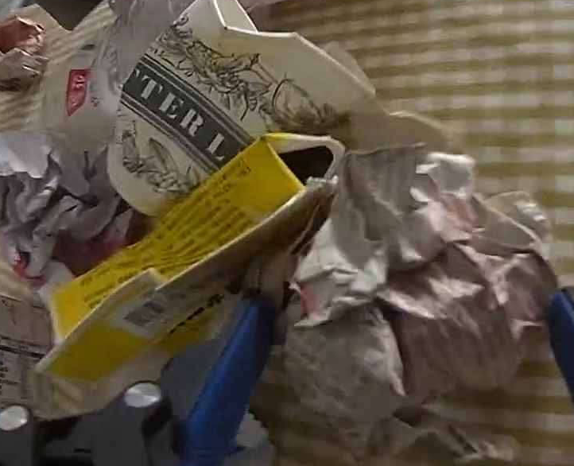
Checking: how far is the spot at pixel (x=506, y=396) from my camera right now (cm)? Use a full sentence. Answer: From where the picture was taken, the spot at pixel (x=506, y=396) is about 12.6 centimetres away.
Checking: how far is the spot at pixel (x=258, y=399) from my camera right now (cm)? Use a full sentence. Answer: From where the picture was taken, the spot at pixel (x=258, y=399) is about 17.1 centimetres away.
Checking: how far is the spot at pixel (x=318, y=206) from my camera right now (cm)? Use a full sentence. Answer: From where the picture was taken, the spot at pixel (x=318, y=206) is about 12.9 centimetres away.
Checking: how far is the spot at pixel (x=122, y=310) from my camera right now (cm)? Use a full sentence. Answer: From where the picture was taken, the spot at pixel (x=122, y=310) is about 14.4 centimetres away.
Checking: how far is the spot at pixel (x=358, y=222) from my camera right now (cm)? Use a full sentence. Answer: From where the picture was taken, the spot at pixel (x=358, y=222) is about 11.3 centimetres away.
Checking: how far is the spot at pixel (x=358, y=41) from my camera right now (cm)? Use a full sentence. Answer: From where the picture was taken, the spot at pixel (x=358, y=41) is about 18.9 centimetres away.
